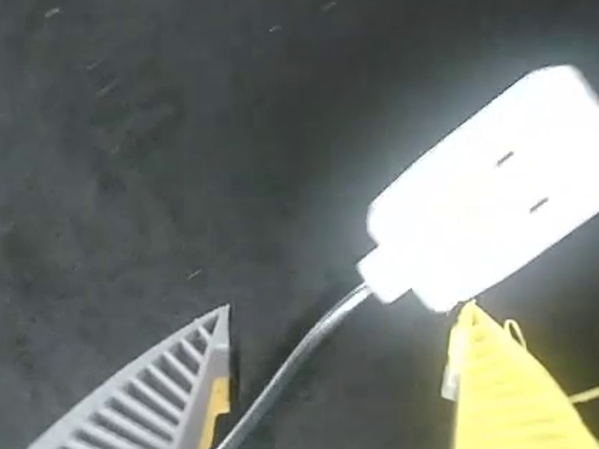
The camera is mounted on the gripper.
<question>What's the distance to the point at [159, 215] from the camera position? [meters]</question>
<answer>About 0.159 m.</answer>
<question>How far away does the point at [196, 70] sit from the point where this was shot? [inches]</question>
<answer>About 6.1 in.</answer>
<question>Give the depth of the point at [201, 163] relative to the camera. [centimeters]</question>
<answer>About 15.8 cm.</answer>
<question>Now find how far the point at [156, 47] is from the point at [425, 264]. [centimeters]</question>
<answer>About 8.1 cm.</answer>
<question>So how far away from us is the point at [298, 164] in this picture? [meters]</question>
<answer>About 0.157 m.</answer>
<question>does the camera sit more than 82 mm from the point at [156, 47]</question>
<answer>Yes.</answer>
